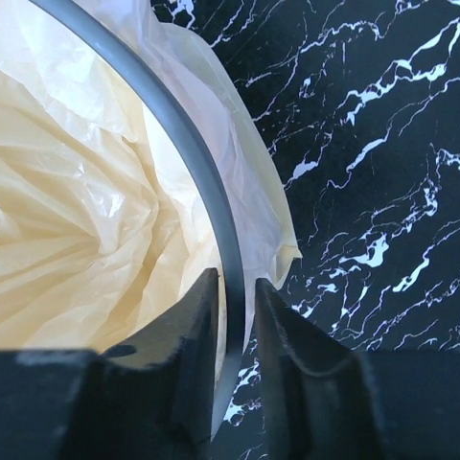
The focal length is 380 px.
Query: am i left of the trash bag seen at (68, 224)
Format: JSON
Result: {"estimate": false}
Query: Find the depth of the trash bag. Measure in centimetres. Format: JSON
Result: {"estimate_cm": 31.5}
